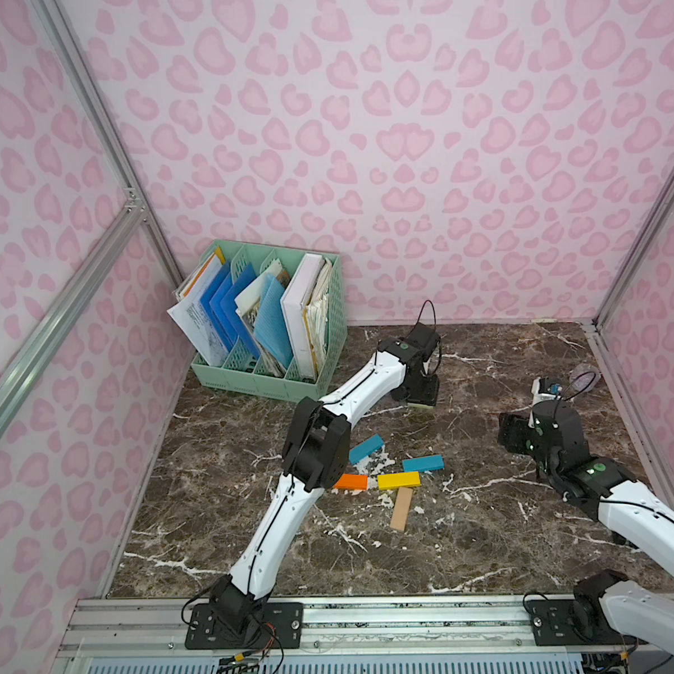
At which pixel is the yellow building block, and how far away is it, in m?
(410, 479), 0.916 m
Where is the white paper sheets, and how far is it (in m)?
(186, 310), 0.938 m
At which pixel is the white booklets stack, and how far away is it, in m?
(304, 296), 0.938 m
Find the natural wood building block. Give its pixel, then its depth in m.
(400, 519), 0.870 m
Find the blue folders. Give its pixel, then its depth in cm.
(219, 300), 98.1 cm
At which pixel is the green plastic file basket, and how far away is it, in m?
(264, 320), 0.925 m
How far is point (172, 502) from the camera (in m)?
0.906
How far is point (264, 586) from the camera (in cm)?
65.9
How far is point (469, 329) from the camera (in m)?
1.227
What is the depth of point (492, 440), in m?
0.991
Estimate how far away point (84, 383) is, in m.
0.800
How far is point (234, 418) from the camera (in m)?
1.040
